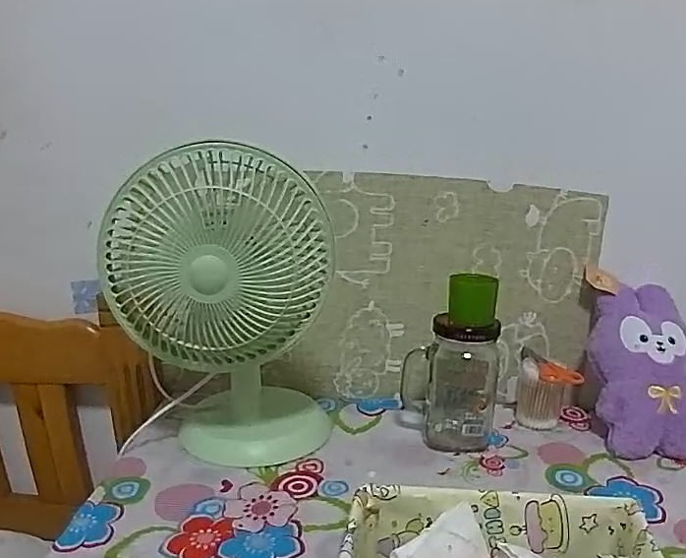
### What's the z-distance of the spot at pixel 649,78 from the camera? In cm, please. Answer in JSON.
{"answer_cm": 65.8}

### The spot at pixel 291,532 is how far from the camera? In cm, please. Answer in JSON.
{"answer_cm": 47.9}

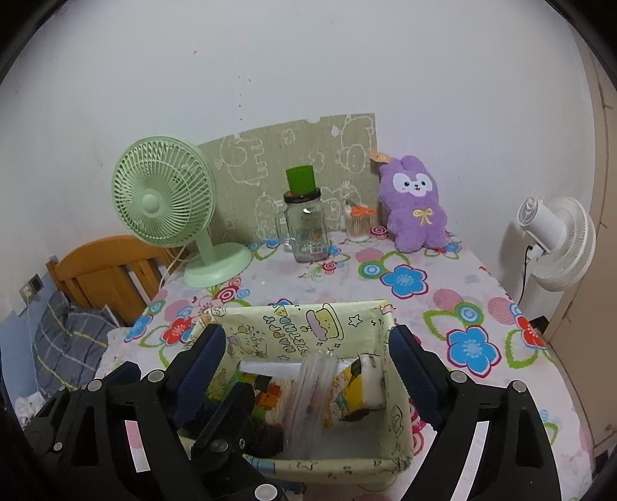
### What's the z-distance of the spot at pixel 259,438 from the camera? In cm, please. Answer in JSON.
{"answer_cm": 15.4}

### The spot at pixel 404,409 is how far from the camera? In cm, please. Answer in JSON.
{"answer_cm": 12.0}

